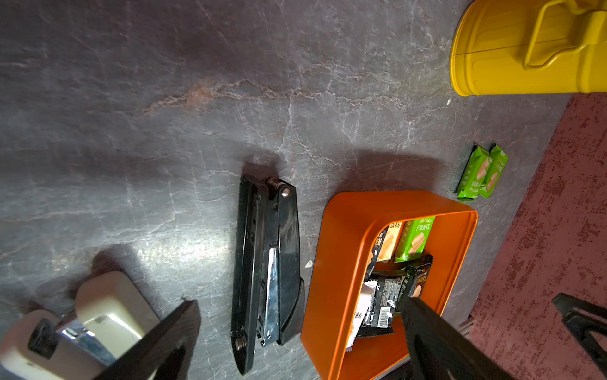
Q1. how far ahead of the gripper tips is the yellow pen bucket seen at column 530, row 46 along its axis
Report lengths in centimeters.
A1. 14 centimeters

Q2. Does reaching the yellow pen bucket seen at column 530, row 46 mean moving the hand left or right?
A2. Right

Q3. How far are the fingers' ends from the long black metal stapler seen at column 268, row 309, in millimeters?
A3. 95 millimeters

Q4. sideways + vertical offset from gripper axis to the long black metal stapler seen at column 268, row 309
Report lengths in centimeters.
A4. Left: 3 centimeters / down: 7 centimeters

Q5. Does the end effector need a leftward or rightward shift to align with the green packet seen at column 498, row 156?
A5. Right

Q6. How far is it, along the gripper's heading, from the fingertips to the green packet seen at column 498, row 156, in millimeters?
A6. 260 millimeters

